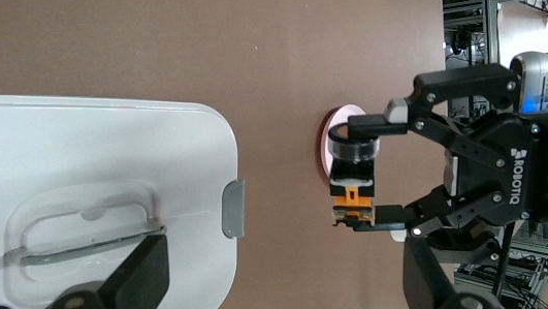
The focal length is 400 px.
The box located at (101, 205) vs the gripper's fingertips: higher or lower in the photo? higher
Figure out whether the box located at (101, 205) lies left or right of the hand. left
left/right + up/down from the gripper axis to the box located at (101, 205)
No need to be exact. left: 17 cm, down: 4 cm
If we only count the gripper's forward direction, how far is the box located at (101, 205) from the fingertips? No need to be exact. ~18 cm
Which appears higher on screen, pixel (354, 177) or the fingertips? pixel (354, 177)
